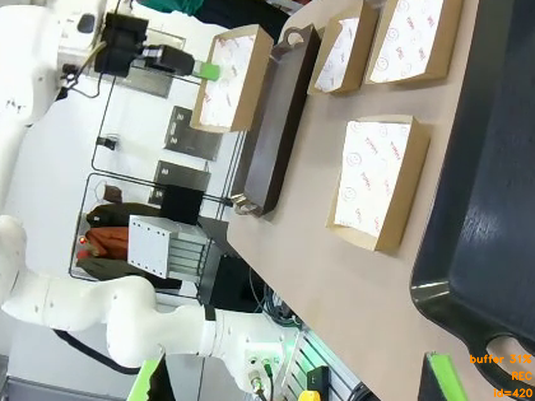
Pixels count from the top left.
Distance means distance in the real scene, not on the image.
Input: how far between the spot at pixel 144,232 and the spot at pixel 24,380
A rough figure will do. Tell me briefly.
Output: Just about 113 inches.
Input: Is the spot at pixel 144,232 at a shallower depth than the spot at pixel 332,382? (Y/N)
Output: N.
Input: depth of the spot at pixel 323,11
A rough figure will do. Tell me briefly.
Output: It's roughly 35 inches from the lens.
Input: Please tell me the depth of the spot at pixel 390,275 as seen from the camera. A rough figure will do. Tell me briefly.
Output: About 18 inches from the camera.
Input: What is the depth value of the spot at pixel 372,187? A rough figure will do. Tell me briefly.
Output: I'd estimate 20 inches.
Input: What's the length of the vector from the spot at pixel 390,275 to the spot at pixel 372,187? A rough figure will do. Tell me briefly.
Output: Close to 4 inches.
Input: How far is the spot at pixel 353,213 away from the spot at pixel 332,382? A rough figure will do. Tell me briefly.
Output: I'd say 15 inches.
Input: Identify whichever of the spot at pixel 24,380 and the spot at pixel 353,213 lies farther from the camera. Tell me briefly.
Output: The spot at pixel 24,380 is further.
